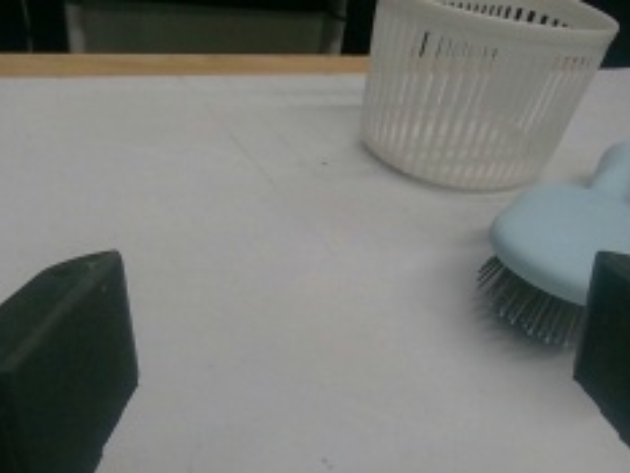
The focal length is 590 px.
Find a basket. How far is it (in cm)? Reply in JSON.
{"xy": [485, 63], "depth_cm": 29.3}
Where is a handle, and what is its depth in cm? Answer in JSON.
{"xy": [623, 166], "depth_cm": 35.0}
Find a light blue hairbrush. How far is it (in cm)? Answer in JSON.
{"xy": [569, 222], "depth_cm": 25.2}
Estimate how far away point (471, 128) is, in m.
0.318
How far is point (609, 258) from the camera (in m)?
0.098
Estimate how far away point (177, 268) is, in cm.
24.5
